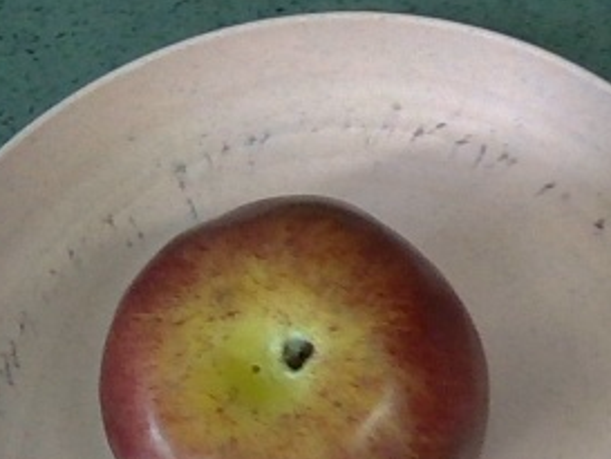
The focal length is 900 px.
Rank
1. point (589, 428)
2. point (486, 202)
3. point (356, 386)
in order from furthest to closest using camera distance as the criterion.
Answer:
point (486, 202) → point (589, 428) → point (356, 386)

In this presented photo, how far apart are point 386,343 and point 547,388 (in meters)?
0.083

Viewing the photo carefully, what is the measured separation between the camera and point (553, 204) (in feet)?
0.803

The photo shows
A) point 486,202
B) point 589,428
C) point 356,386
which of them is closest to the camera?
point 356,386

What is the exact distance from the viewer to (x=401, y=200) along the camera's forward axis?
0.255 m

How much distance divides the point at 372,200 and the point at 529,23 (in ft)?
0.277

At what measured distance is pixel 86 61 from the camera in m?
0.302

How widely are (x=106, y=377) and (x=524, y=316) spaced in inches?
4.46

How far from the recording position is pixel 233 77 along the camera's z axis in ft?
0.865

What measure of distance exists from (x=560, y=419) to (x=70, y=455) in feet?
0.407

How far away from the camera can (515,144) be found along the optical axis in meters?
0.252

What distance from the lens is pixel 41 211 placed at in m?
0.255

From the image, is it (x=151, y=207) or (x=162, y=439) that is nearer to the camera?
(x=162, y=439)

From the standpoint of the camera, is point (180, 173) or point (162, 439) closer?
point (162, 439)

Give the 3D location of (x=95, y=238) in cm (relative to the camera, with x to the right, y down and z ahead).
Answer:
(-5.7, 0.3, 25.7)

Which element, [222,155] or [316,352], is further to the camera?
[222,155]

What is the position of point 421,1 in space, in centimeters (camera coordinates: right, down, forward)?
(3.9, -7.4, 29.8)

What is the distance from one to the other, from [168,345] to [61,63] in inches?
6.55

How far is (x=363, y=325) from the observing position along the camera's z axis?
158 millimetres

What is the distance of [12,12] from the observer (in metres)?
0.317

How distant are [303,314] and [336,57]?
11.9 centimetres

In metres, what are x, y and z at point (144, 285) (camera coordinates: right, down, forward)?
(-0.030, 0.011, 0.174)

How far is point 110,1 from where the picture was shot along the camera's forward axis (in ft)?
1.030
